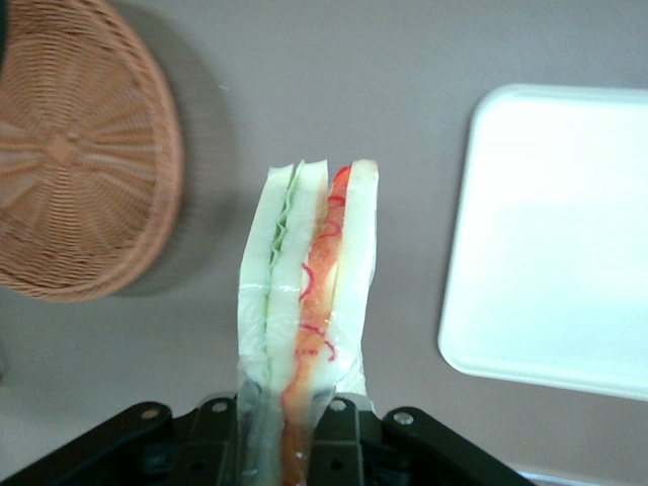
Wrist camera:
What is the true 3D distance from the wrapped sandwich located at 309,294 to the reddish-brown woven basket located at 76,152? A rough figure will do.
15 inches.
does the reddish-brown woven basket located at 76,152 sit further than 9 inches away from the lens
Return a boolean.
True
Compare the depth of the wrapped sandwich located at 309,294 and the cream tray located at 557,233; which is closer to the camera?
The wrapped sandwich.
